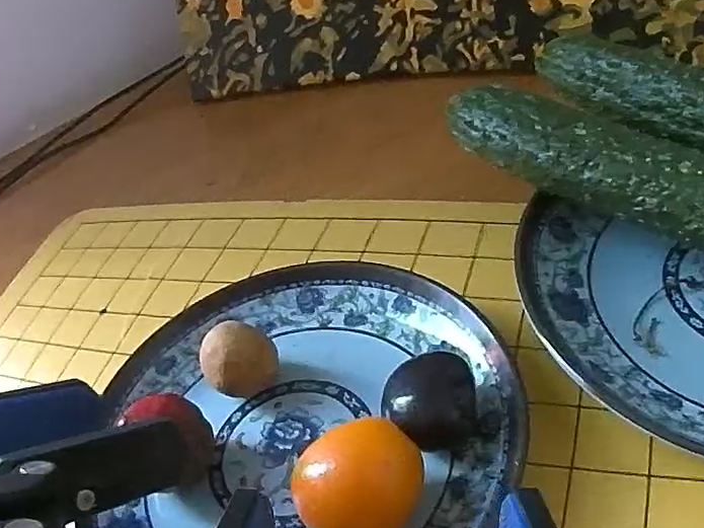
What horizontal direction, left or right, takes the blue-patterned plate near (469,334) to the orange near (356,482) in this picture?
Answer: left
The blue-patterned plate near (469,334): which way does the brown fruit near (236,354) have to move to get there, right or left?
Answer: right
To move the orange near (356,482) onto the spot where the dark plum near (432,396) is, which way and how far in camera left/right, up/down and forward/back? [cm] Count right and down and forward as positive.
Answer: [+2.0, -1.9, +2.2]
Is the brown fruit near (236,354) wider than a width of 6 cm? Write 1 for yes and 0 for no.
Answer: 0
Image-space vertical direction of the orange near (356,482) relative to the brown fruit near (236,354): up or down?
Answer: down
